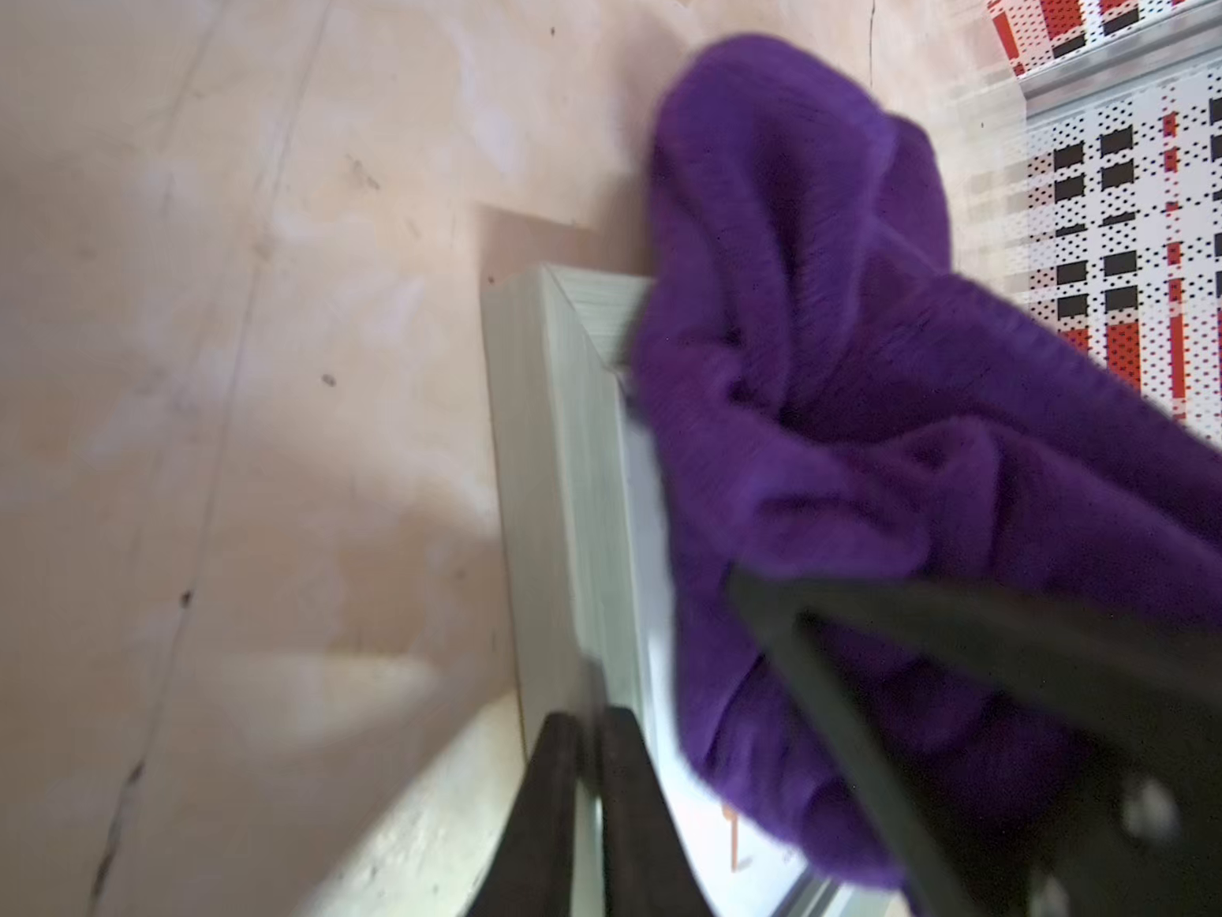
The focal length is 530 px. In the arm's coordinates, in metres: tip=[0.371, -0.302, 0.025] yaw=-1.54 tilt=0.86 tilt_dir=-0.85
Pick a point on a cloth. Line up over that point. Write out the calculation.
Cloth: at (883, 420)
Going straight down, the gripper lands at: (529, 707)
Error right in the image ≈ 0.050 m
Error up in the image ≈ 0.054 m
Image right, in the arm's axes = (cos(yaw), sin(yaw)) = (cos(-1.54), sin(-1.54)) = (0.031, -1.000)
Image up, in the arm's axes = (-sin(yaw), cos(yaw)) = (1.000, 0.031)
Move = error right × image right + error up × image up = 0.050 × (0.031, -1.000) + 0.054 × (1.000, 0.031) = (0.056, -0.048) m
New position = tip + move = (0.371, -0.302) + (0.056, -0.048) = (0.427, -0.350) m
Distance to move = √(0.056² + (-0.048)²) = 0.074 m
Lined up before moving (within 0.02 m)? 0.074 ≥ 0.02, so no
